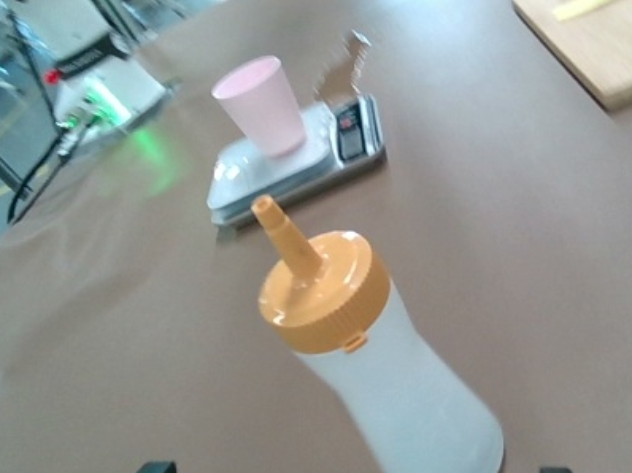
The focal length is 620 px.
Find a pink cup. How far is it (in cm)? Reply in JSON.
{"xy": [253, 92], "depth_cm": 60.3}
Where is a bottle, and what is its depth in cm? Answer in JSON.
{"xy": [331, 300], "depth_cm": 23.7}
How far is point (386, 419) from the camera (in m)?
0.28
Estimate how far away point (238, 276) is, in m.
0.59
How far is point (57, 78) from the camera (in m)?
1.10
